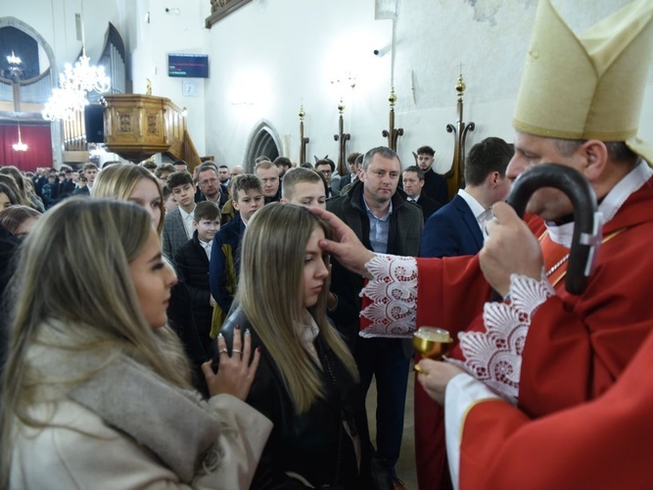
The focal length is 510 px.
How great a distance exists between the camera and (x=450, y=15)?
20.4ft

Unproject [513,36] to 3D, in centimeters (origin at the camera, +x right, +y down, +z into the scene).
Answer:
(197, -219, 541)

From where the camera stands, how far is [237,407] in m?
1.29

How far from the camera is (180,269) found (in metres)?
3.34

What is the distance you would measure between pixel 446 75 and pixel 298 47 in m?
4.29

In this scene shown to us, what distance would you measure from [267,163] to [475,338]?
11.8 feet

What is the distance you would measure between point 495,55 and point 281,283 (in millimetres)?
4951

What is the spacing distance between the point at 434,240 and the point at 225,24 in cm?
1173

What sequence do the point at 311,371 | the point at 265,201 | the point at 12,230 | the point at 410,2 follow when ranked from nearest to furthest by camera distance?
1. the point at 311,371
2. the point at 12,230
3. the point at 265,201
4. the point at 410,2

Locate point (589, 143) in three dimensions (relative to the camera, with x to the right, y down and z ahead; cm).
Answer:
(63, -24, 122)

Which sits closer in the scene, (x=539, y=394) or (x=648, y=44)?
(x=539, y=394)

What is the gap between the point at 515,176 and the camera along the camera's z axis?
1297 millimetres

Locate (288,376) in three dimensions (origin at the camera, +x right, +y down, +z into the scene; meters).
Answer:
(-0.11, 0.40, 1.54)

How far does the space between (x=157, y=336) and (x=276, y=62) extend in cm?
1018

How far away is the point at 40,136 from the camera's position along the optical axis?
22.2 m

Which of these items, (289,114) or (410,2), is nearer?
(410,2)

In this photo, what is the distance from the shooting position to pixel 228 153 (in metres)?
13.0

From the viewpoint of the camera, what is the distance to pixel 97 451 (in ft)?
2.89

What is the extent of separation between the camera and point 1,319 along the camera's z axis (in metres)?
1.34

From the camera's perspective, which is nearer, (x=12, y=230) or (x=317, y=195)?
(x=12, y=230)

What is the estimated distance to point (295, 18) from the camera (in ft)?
31.9

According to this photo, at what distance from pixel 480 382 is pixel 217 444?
0.60 m

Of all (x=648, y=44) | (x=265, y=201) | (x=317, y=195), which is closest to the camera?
(x=648, y=44)
